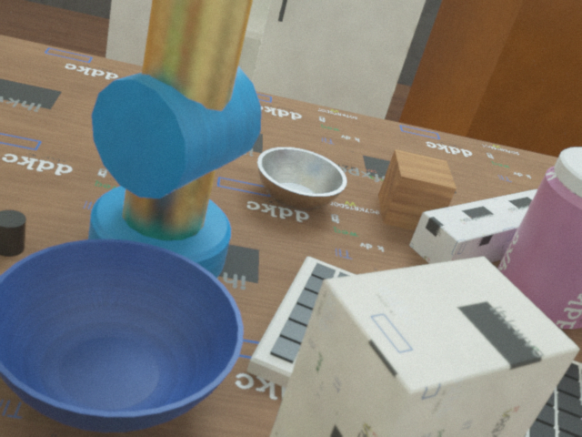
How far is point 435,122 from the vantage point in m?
2.01

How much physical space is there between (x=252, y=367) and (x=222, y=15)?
8.48 inches

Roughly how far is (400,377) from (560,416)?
0.28m

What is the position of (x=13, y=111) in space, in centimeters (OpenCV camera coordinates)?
(-25.8, -9.9, 65.1)

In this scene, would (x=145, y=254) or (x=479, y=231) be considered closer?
(x=145, y=254)

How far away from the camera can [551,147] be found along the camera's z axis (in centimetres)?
177.7

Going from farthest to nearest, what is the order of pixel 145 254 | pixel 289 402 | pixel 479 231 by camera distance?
pixel 479 231, pixel 145 254, pixel 289 402

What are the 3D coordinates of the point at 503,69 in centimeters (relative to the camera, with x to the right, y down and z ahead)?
(50.3, -35.2, 165.9)

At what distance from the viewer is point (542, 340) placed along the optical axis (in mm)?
274

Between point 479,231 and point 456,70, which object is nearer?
point 479,231

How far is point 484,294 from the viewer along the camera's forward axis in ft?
0.95

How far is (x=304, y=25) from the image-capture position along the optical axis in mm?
1649

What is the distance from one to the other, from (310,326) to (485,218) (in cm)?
37.8

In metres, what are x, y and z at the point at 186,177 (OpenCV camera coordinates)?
(-0.065, -0.025, 0.436)

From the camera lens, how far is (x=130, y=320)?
1.481ft

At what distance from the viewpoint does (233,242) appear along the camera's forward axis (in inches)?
22.19

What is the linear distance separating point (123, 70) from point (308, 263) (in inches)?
14.74

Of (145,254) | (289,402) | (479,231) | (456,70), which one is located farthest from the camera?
(456,70)

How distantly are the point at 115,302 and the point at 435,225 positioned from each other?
280 mm

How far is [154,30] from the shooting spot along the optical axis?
417mm

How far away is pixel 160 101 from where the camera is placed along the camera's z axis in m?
0.41

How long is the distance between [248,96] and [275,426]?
0.23m

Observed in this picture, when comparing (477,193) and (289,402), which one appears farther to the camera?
(477,193)
